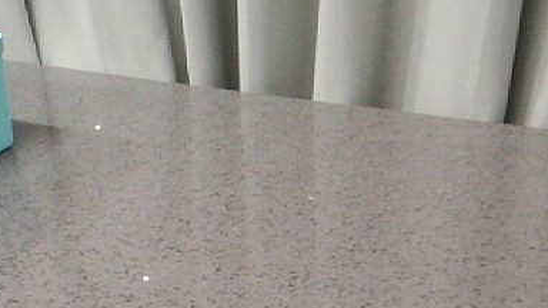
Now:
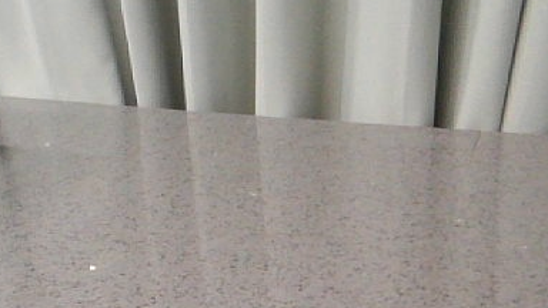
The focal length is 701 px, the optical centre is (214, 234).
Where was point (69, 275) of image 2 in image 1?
[122, 287]
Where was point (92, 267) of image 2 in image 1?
[145, 278]
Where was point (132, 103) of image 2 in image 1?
[184, 80]
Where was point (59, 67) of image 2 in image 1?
[110, 39]
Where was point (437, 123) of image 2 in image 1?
[509, 118]
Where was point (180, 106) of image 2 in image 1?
[234, 86]
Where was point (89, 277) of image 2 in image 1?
[142, 290]
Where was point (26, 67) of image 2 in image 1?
[76, 37]
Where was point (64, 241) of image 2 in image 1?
[117, 245]
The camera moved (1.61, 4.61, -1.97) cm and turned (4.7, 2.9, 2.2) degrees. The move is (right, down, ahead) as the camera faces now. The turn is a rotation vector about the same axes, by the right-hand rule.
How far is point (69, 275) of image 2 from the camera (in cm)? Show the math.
Same point in image 1: (122, 287)
Lens distortion: small
Without the rotation = (122, 287) rotated by (-4.7, -2.9, -2.2) degrees = (88, 350)
Disparity in y = 350 − 275 = 75 px
Pixels from centre = 350 − 234 = 116 px
Depth = (focal length × move down − pixels from centre × move ahead) ÷ disparity = (701 × 4.61 − 116 × (-1.97)) ÷ 75 = (3231.61 − (-228.52)) ÷ 75 = 3460.13 ÷ 75 = 46.1 cm
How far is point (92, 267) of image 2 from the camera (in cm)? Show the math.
Same point in image 1: (145, 278)
Lens distortion: small
Without the rotation = (145, 278) rotated by (-4.7, -2.9, -2.2) degrees = (111, 340)
Disparity in y = 340 − 267 = 73 px
Pixels from centre = 340 − 234 = 106 px
Depth = (focal length × move down − pixels from centre × move ahead) ÷ disparity = (701 × 4.61 − 106 × (-1.97)) ÷ 73 = (3231.61 − (-208.82)) ÷ 73 = 3440.43 ÷ 73 = 47.1 cm
